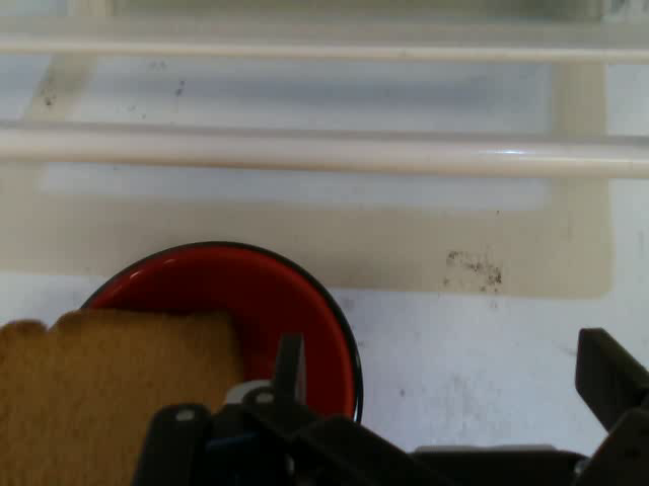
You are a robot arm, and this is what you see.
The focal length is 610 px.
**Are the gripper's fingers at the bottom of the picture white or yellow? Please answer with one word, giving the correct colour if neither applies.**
Black

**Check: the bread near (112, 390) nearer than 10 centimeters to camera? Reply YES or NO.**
NO

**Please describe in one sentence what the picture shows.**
The picture shows a black gripper above a red bowl with a dark rim and a brown, bread-like item, on a white surface with beige bands, with two pale bars crossing the upper part of the view.

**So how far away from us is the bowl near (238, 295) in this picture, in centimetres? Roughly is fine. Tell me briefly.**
34 centimeters, roughly.

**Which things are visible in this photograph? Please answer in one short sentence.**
A bowl, a brown object resembling a slice of bread, two pale horizontal bars, a marked white surface and a gripper are visible.

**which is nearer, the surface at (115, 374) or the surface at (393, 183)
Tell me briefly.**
Closer: the surface at (115, 374)

